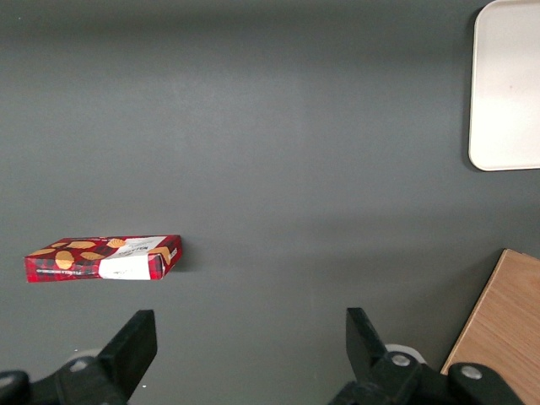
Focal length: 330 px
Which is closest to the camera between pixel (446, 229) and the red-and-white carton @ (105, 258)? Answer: the red-and-white carton @ (105, 258)
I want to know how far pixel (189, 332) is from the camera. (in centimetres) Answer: 60.4 centimeters
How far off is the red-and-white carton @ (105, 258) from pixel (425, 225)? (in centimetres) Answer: 51.9 centimeters
